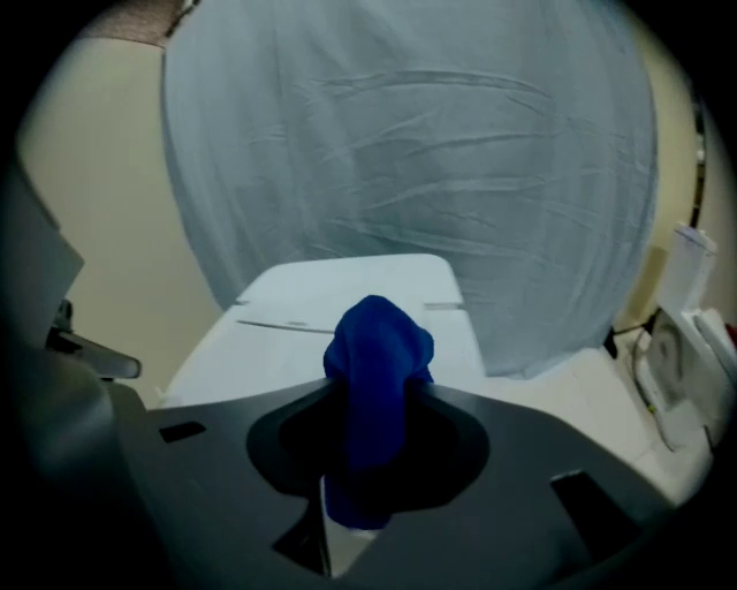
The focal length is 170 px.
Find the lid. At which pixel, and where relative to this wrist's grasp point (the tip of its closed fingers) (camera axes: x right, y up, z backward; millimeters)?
(288, 330), offset (-105, 0, -115)

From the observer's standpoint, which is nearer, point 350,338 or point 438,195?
point 350,338

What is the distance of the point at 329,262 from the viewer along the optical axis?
359 mm

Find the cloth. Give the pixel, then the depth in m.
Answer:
(377,357), 0.089 m

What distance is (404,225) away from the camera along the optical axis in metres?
0.387

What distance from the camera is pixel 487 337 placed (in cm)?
48.8

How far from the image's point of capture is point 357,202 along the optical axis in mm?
382

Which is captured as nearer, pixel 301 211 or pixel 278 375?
pixel 278 375

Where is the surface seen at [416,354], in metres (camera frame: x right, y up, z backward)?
(0.027, -0.037, -0.097)

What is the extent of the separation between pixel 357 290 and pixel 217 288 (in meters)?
0.908

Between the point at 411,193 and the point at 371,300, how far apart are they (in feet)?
1.100

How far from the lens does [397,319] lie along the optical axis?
0.340 ft

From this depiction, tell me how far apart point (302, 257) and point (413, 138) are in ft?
1.395

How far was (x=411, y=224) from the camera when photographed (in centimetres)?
38.2

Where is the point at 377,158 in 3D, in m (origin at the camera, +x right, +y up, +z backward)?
(0.015, 0.285, -0.319)

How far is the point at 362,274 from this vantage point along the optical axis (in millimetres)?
299

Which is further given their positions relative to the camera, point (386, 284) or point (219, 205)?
point (219, 205)

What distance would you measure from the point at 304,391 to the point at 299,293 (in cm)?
23.7

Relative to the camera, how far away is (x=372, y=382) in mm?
82
